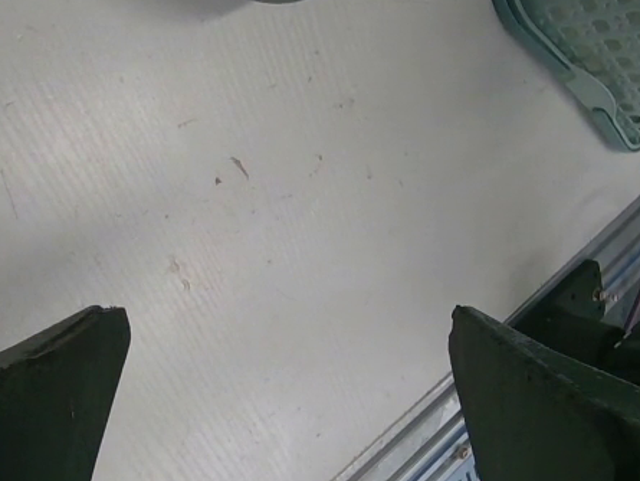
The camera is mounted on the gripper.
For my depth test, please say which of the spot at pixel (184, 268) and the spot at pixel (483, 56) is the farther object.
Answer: spot at pixel (483, 56)
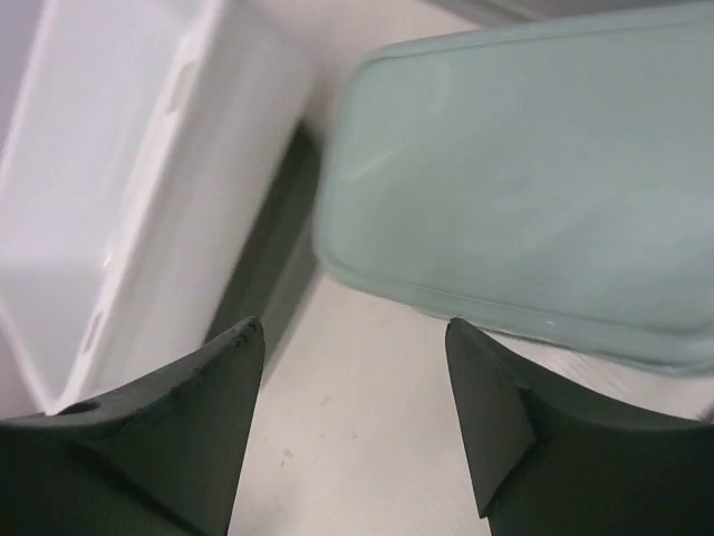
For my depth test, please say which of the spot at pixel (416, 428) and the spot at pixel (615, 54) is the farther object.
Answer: spot at pixel (416, 428)
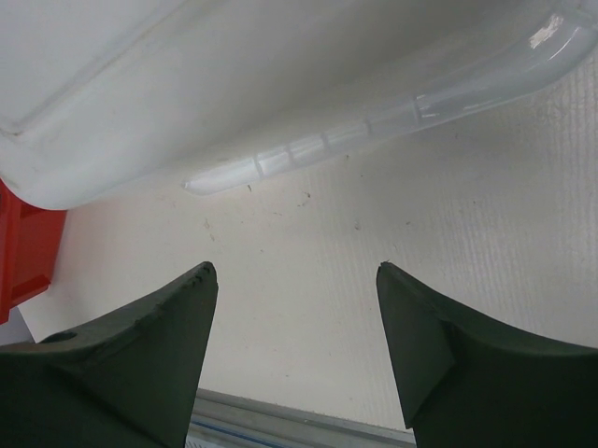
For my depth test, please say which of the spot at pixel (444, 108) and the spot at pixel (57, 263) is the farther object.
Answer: spot at pixel (57, 263)
